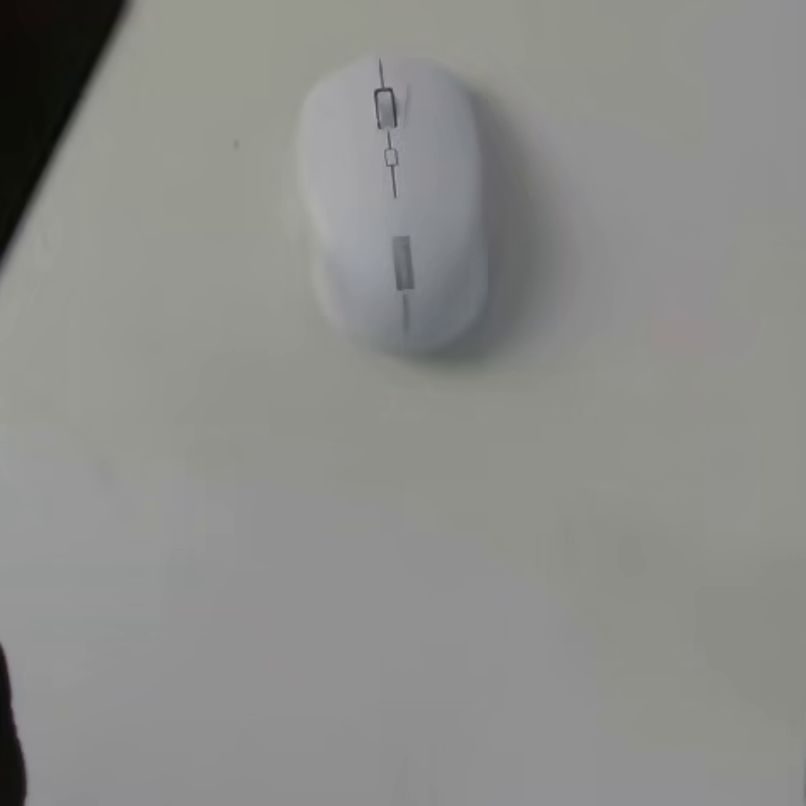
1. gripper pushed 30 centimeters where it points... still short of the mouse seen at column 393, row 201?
No
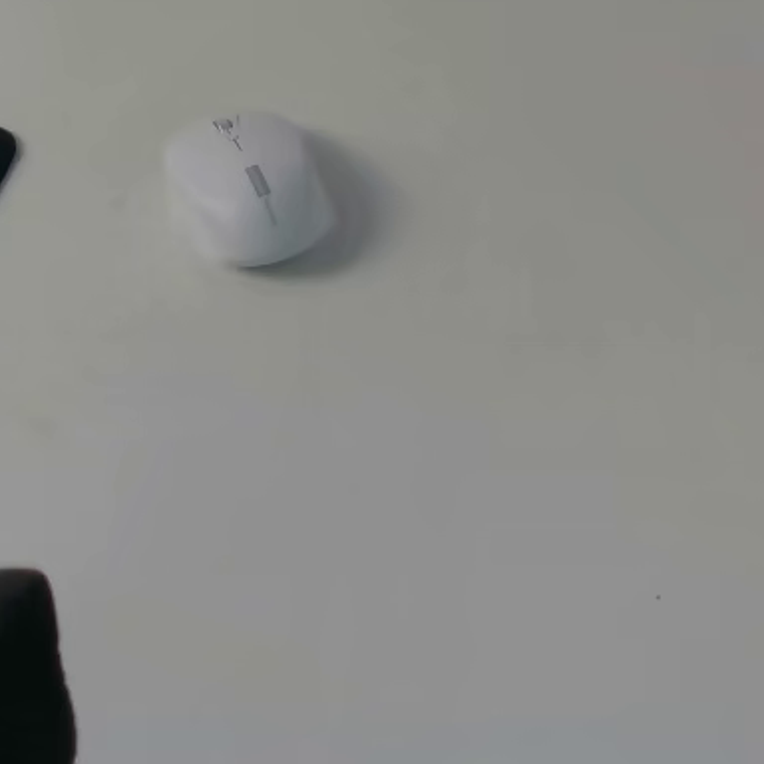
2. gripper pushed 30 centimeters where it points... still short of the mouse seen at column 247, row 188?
Yes
